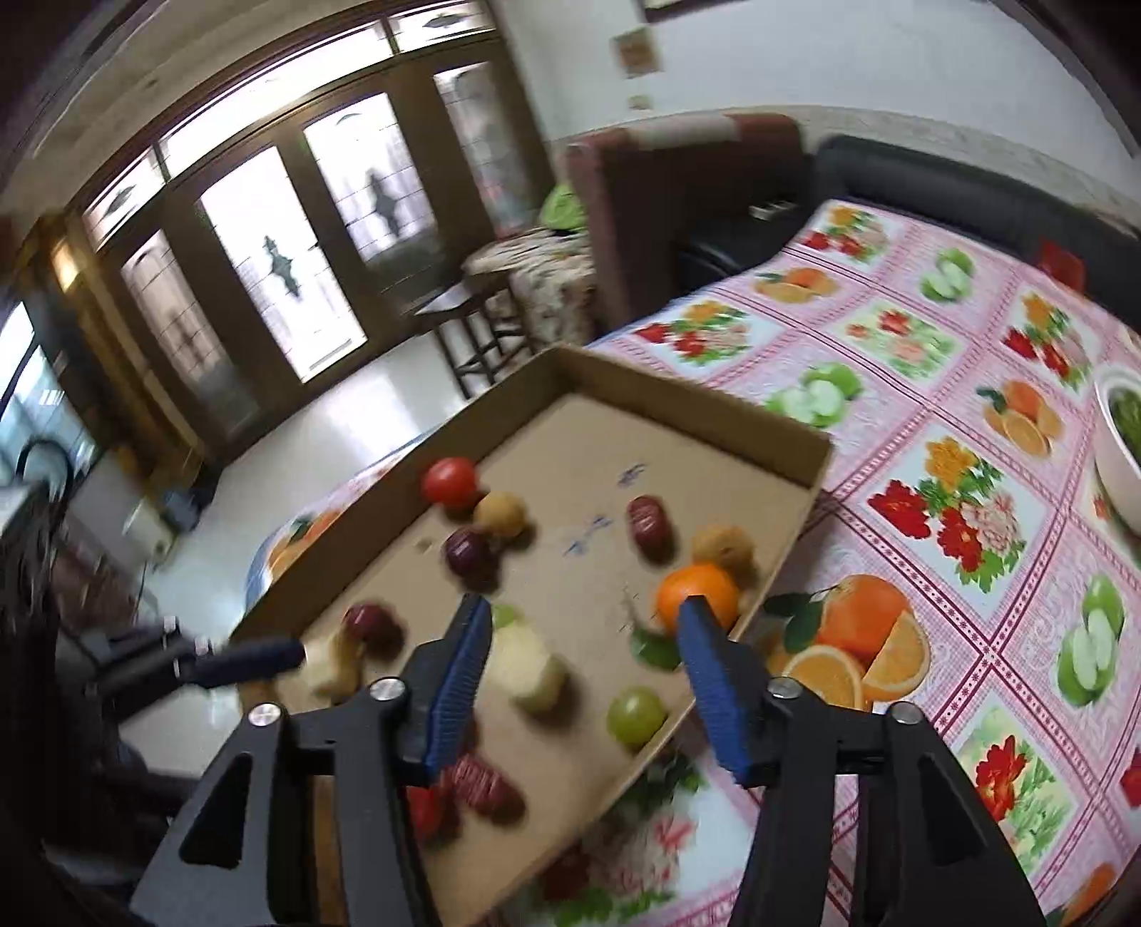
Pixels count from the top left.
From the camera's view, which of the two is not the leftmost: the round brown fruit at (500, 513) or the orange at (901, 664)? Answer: The orange
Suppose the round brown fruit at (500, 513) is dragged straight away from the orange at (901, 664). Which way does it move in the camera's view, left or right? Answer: Left
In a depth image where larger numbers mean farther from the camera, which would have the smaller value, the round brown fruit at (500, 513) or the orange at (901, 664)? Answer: The orange
